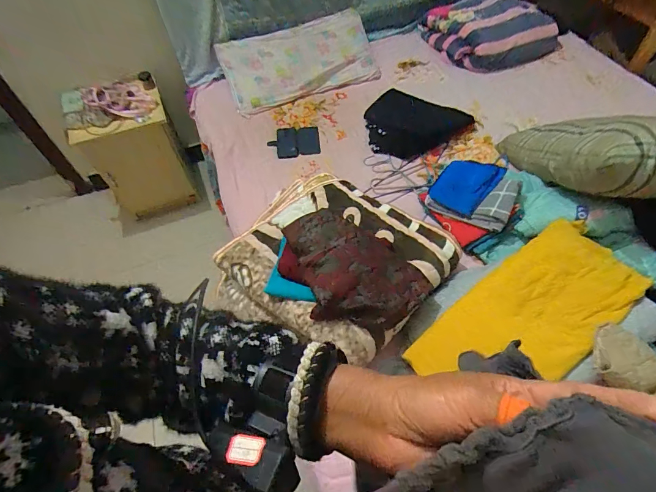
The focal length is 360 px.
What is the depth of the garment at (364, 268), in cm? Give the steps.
Edge pixels: (290, 223), (397, 324)
True size ≈ 35.9 cm
Size in pixels = √((397 − 290)² + (324 − 223)²) = 147 px
Distance = focal length × true size / size in pixels = 360 × 35.9 / 147 = 87.9 cm
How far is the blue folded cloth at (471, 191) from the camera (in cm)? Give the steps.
Edge pixels: (494, 164), (453, 212)
True size ≈ 19.7 cm
Size in pixels = √((494 − 453)² + (212 − 164)²) = 63 px
Distance = focal length × true size / size in pixels = 360 × 19.7 / 63 = 112.6 cm
